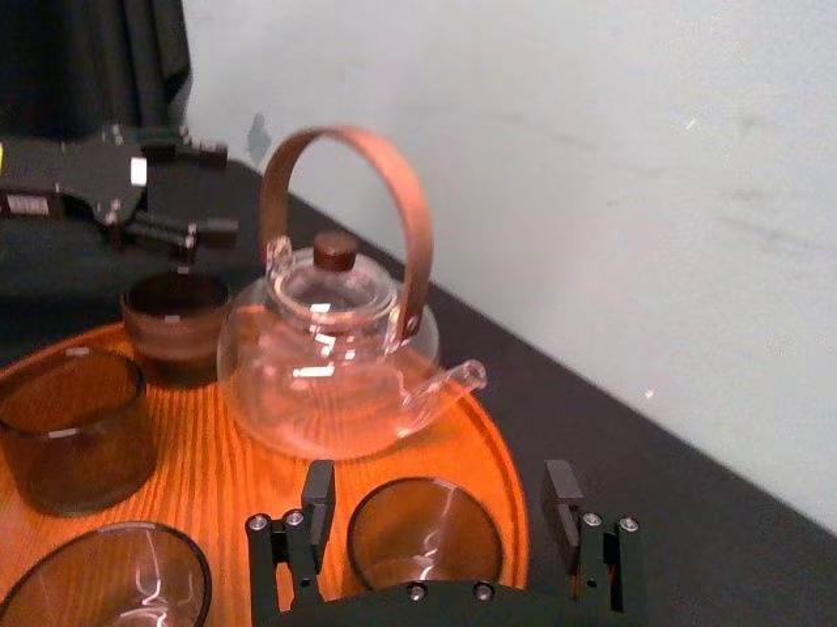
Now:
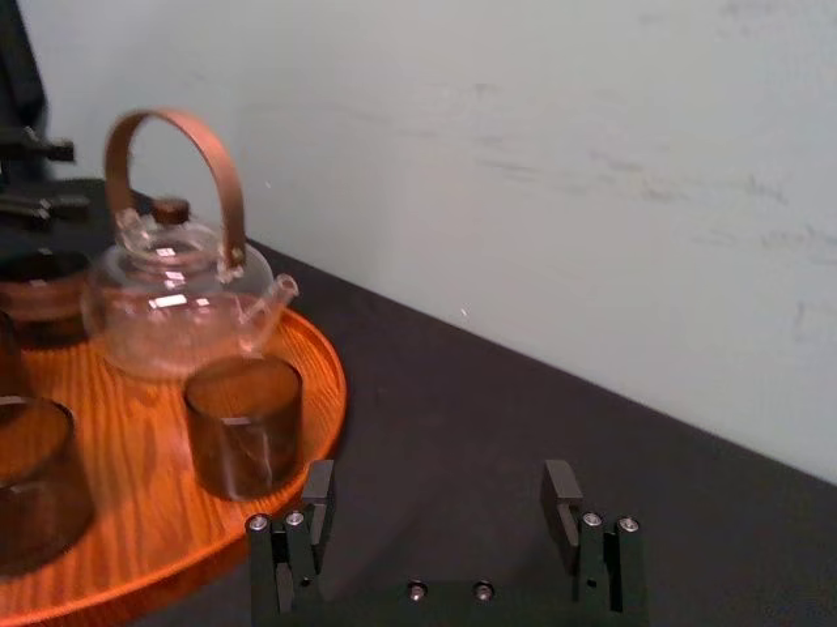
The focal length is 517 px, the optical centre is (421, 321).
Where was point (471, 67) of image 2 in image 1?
[739, 92]
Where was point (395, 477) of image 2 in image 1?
out of view
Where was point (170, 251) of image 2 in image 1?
[327, 307]
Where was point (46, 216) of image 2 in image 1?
[192, 244]
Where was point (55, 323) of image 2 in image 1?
[184, 362]
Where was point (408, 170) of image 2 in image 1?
[609, 211]
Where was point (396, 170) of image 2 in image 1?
[592, 208]
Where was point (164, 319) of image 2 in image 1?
[309, 391]
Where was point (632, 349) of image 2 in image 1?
out of view
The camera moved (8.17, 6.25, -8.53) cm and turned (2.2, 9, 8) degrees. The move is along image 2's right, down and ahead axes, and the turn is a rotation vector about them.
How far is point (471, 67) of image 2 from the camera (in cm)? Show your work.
Same point in image 1: (739, 92)
Lens distortion: small
Without the rotation = (739, 92) rotated by (-2.2, -9, -8) degrees = (603, 98)
Shift in x = 603 - 471 = 132 px
Pixels from centre = 603 - 421 = 182 px
Depth = (focal length * move right - pixels from centre * move ahead) / shift = (517 * 8.17 - 182 * (-8.53)) / 132 = (4223.89 - (-1552.46)) / 132 = 5776.35 / 132 = 43.8 cm
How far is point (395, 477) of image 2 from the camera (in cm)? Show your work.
Same point in image 1: out of view, so can't triangulate
Depth: about 32.8 cm
